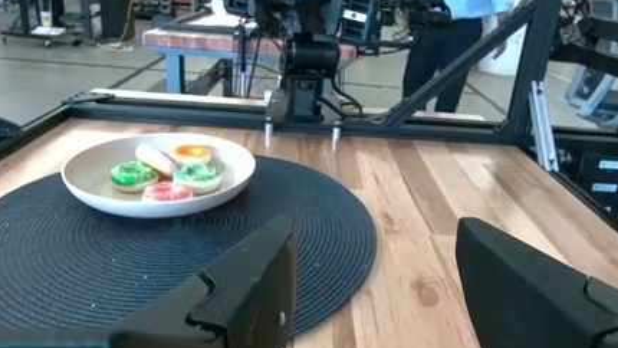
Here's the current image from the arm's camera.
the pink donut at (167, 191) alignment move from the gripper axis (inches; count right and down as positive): -7.5, 5.3
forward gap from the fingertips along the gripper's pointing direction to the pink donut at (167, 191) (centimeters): 33.2
